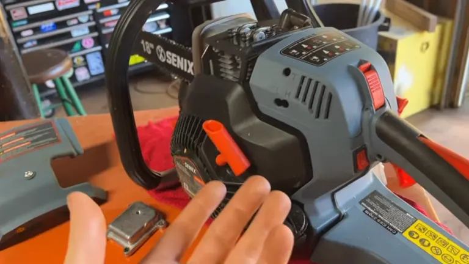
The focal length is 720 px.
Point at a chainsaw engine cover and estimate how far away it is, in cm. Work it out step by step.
Pixel: (245, 132)
Opposite edges: (179, 115), (311, 174)
Apparent span = sqrt((311 - 179)^2 + (174 - 115)^2) = 145 px
Physical span ≈ 17.0 cm
Distance from the camera = focal length * physical span / apparent span = 720 * 17.0 / 145 = 84.4 cm
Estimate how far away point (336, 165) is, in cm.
80.3
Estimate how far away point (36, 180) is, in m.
0.980
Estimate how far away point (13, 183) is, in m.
0.973
